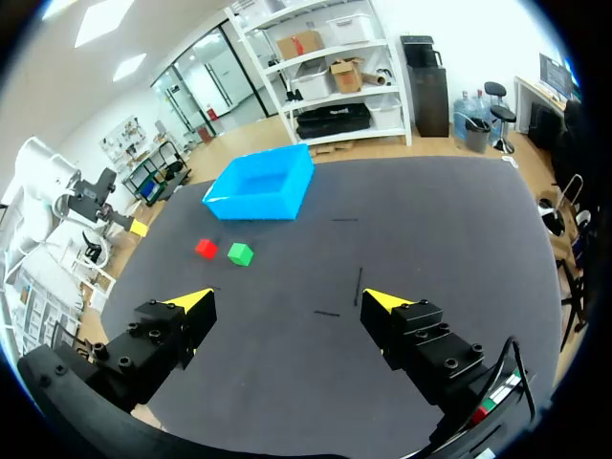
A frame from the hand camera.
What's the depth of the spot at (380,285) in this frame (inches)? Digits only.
9.8
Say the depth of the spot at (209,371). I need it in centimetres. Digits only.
23.8
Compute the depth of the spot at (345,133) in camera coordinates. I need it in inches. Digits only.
67.4
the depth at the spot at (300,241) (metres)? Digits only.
0.353
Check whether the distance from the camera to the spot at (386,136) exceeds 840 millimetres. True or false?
true
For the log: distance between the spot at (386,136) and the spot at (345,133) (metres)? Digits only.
0.426
